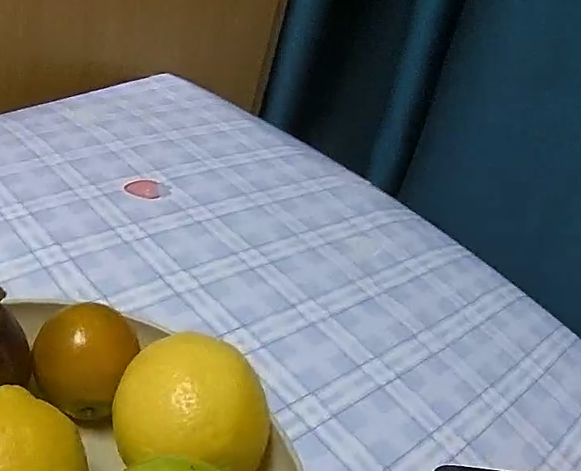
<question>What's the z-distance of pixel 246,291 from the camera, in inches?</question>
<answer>The camera is 12.5 in from pixel 246,291.</answer>
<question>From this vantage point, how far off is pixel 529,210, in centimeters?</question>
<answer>I'd say 45.0 cm.</answer>
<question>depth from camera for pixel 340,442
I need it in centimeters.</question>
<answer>Around 25.1 cm.</answer>
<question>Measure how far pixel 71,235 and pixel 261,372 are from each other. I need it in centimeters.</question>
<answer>It comes to 13.2 cm.</answer>
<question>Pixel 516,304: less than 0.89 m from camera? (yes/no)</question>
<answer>yes</answer>
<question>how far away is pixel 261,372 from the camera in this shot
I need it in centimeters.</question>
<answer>27.2 cm.</answer>
